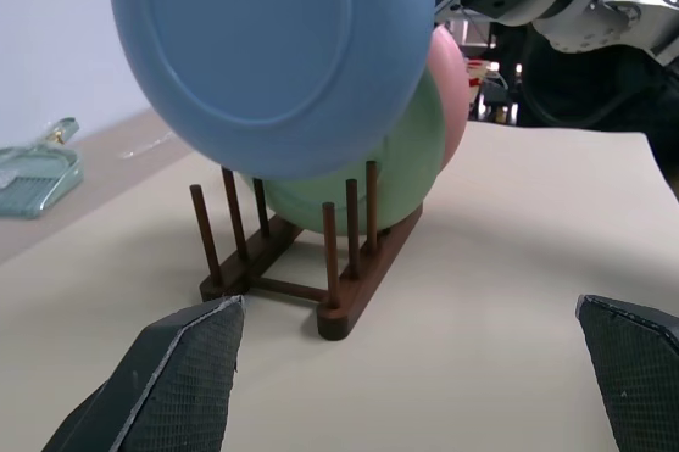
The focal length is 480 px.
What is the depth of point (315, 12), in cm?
21.5
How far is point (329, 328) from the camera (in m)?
0.311
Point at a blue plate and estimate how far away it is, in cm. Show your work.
Position in the image: (300, 90)
Edge pixels: (135, 77), (419, 77)
Apparent size = 419 - 135 = 284 px
Real size: about 14.9 cm
Distance = focal length * real size / apparent size = 480 * 14.9 / 284 = 25.2 cm
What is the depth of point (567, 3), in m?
0.296
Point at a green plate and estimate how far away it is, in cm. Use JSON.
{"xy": [408, 157], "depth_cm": 32.6}
